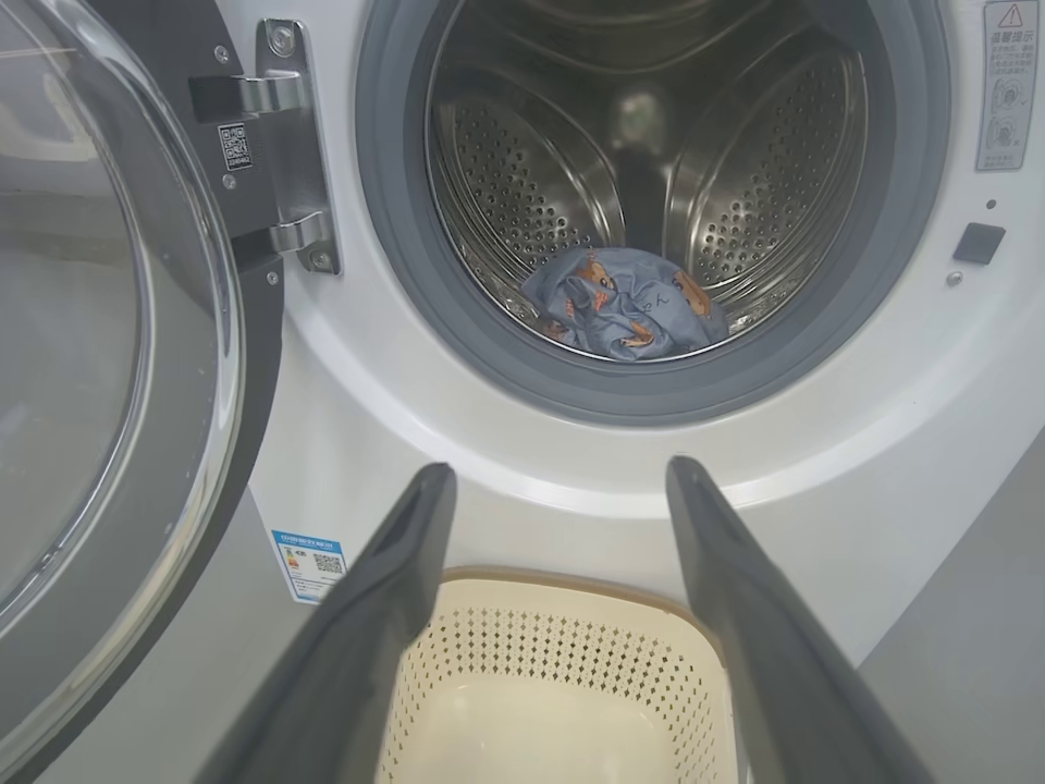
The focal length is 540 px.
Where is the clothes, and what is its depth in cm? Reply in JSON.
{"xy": [626, 306], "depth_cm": 44.4}
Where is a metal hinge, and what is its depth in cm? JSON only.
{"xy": [299, 141], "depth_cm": 29.0}
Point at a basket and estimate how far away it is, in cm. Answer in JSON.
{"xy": [553, 687], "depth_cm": 50.5}
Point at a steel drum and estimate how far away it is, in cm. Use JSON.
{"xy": [642, 163], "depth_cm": 61.0}
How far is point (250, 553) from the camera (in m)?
0.60
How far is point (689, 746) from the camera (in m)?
0.44
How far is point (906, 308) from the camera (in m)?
0.32
